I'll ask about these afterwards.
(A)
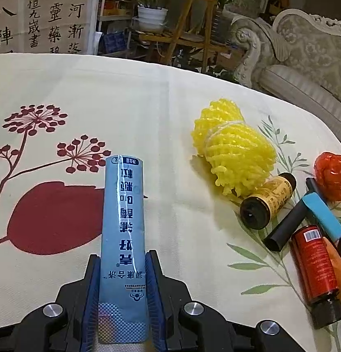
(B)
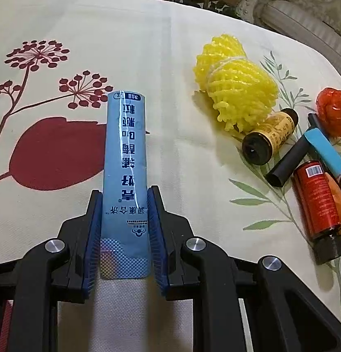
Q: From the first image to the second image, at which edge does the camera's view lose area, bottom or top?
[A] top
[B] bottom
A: A
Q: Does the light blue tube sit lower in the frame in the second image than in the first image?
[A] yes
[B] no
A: B
